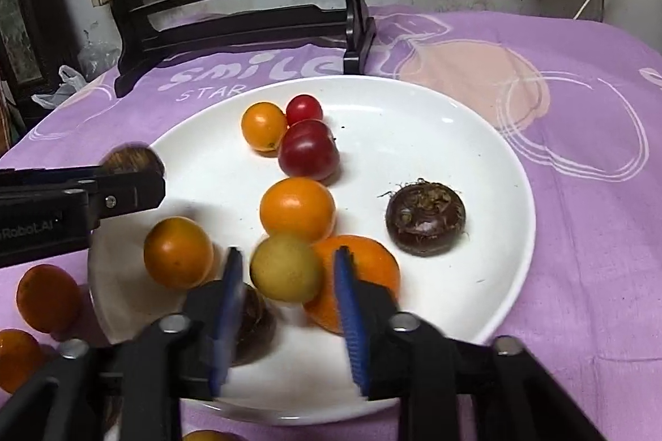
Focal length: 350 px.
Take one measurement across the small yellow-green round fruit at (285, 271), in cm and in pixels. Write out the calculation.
Actual size ≈ 2.7 cm
Edges: (282, 302), (291, 233)
Apparent size = √((291 − 282)² + (302 − 233)²) = 70 px
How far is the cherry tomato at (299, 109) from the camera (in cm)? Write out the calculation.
Actual size ≈ 2.6 cm
Edges: (286, 112), (320, 105)
Apparent size = √((320 − 286)² + (112 − 105)²) = 35 px
Depth = focal length × actual size / apparent size = 350 × 2.6 / 35 = 26.0 cm
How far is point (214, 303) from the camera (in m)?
0.088
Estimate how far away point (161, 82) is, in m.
0.442
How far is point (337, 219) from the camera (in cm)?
20.1
